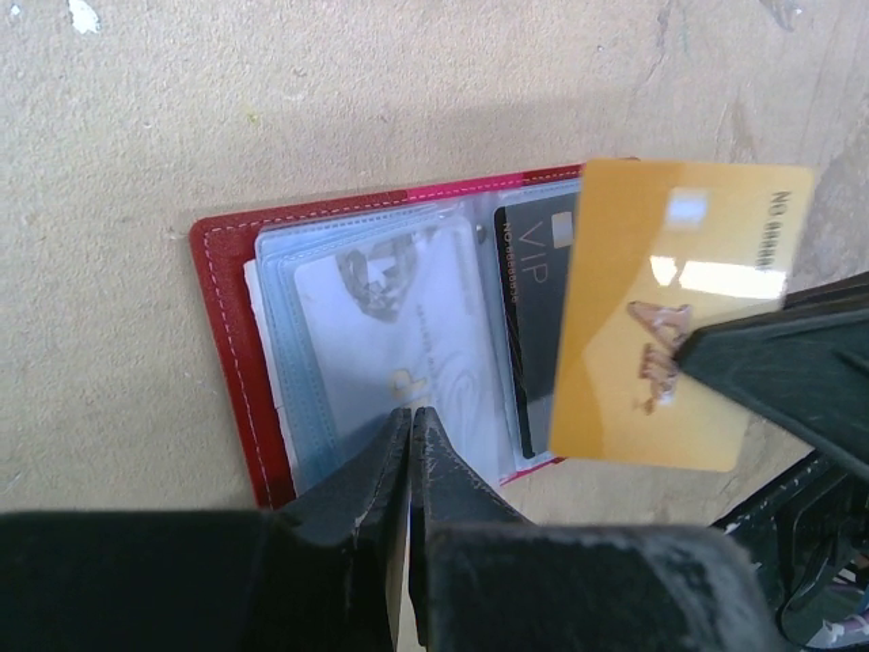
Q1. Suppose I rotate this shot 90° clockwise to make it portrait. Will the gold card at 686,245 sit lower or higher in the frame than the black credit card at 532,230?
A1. lower

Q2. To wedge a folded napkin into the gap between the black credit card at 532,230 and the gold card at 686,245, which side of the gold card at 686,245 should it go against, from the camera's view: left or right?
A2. left

